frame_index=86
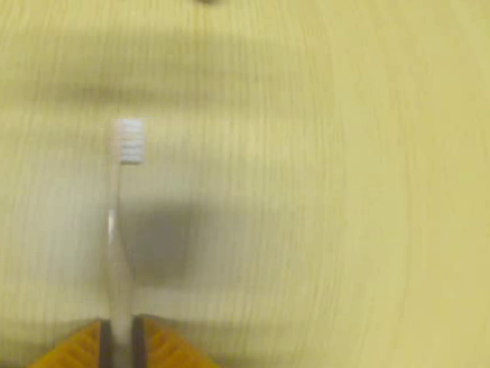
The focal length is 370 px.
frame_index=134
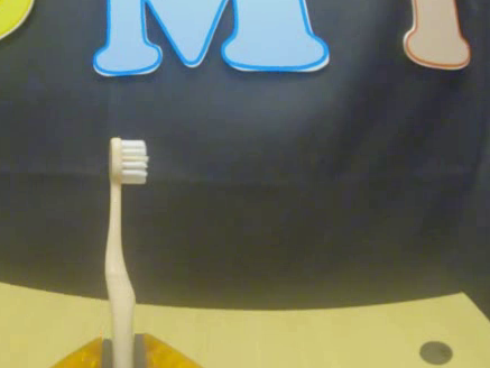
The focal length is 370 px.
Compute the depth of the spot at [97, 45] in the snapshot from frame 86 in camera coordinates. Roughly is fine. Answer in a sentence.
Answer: Seen from the camera, the spot at [97, 45] in the snapshot from frame 86 lies at a depth of 15 cm.
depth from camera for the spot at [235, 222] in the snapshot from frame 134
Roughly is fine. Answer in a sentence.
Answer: By my estimate, the spot at [235, 222] in the snapshot from frame 134 is 56 cm from the camera.
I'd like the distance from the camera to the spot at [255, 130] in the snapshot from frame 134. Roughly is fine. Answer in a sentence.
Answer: The spot at [255, 130] in the snapshot from frame 134 has a depth from the camera of 52 cm.
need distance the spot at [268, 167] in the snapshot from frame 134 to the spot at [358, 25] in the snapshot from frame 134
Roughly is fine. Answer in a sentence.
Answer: In the real scene, the spot at [268, 167] in the snapshot from frame 134 and the spot at [358, 25] in the snapshot from frame 134 are separated by 28 cm, point to point.
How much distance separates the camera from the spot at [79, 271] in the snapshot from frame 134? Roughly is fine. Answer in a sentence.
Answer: The distance from the camera to the spot at [79, 271] in the snapshot from frame 134 is 59 cm.
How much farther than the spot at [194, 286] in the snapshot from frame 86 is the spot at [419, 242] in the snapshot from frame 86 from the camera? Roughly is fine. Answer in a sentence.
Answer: From the viewpoint, the spot at [419, 242] in the snapshot from frame 86 is farther than the spot at [194, 286] in the snapshot from frame 86 by approximately 5 cm.
